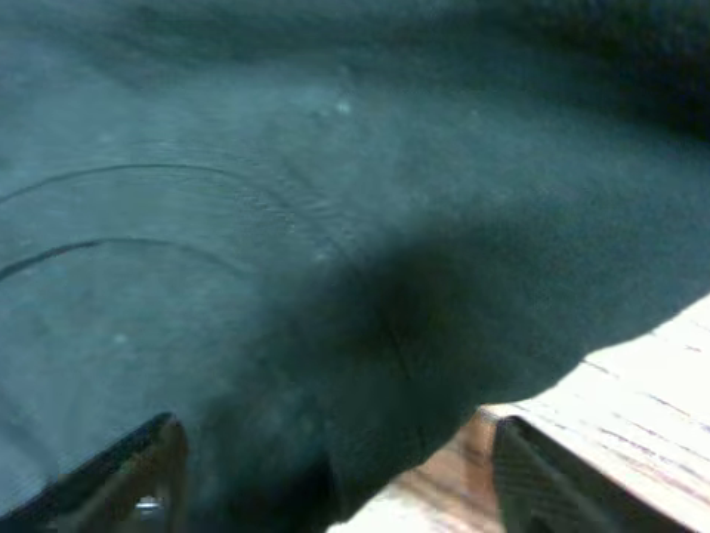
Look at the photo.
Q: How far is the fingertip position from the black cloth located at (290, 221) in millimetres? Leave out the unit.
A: 59
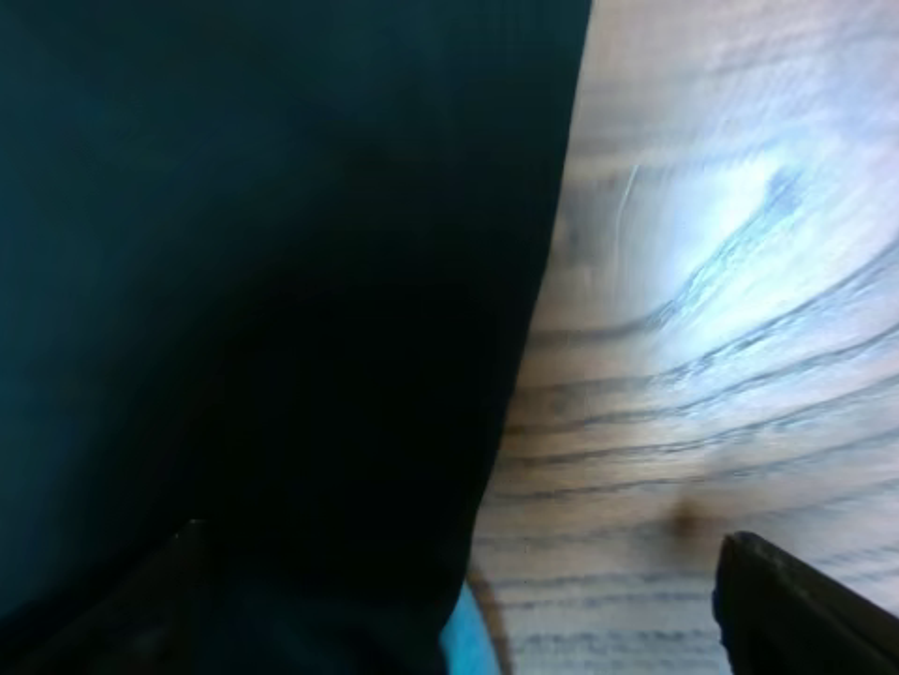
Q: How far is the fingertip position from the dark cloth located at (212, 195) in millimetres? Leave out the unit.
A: 81
